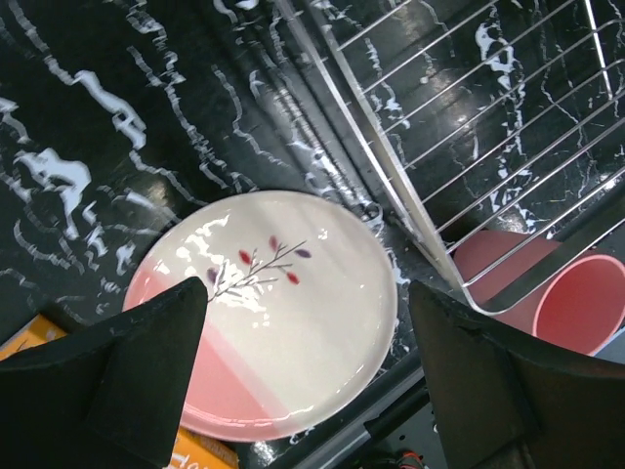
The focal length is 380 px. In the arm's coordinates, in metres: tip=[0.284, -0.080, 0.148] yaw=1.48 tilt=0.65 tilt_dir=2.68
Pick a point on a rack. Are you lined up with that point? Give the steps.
Rack: at (311, 29)
Going straight down, the gripper lands at: (262, 219)
Error right in the picture ~ 0.035 m
Error up in the picture ~ 0.126 m
Picture right, in the arm's axes = (cos(yaw), sin(yaw)) = (cos(1.48), sin(1.48)) = (0.091, 0.996)
Picture up, in the arm's axes = (-sin(yaw), cos(yaw)) = (-0.996, 0.091)
Move = error right * picture right + error up * picture up = 0.035 * (0.091, 0.996) + 0.126 * (-0.996, 0.091) = (-0.122, 0.046) m
New position = tip + move = (0.284, -0.080) + (-0.122, 0.046) = (0.162, -0.034) m
Length of the move = sqrt((-0.122)**2 + 0.046**2) = 0.130 m
Lined up (within 0.02 m)? 0.130 >= 0.02, so no
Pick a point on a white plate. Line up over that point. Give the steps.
White plate: at (296, 274)
Going straight down, the gripper lands at: (262, 219)
Error right in the picture ~ 0.025 m
Error up in the picture ~ -0.044 m
Picture right, in the arm's axes = (cos(yaw), sin(yaw)) = (cos(1.48), sin(1.48)) = (0.091, 0.996)
Picture up, in the arm's axes = (-sin(yaw), cos(yaw)) = (-0.996, 0.091)
Move = error right * picture right + error up * picture up = 0.025 * (0.091, 0.996) + (-0.044) * (-0.996, 0.091) = (0.046, 0.021) m
New position = tip + move = (0.284, -0.080) + (0.046, 0.021) = (0.330, -0.059) m
Length of the move = sqrt(0.046**2 + 0.021**2) = 0.051 m
Lined up before the move (within 0.02 m)? 0.051 >= 0.02, so no
